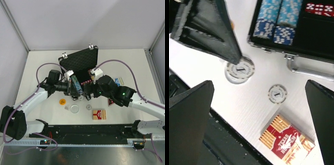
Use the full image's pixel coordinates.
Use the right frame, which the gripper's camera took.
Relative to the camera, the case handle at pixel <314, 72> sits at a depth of 13.4 in.
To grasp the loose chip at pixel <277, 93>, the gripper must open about 1.6 in.
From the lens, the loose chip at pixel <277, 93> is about 14.1 in away.
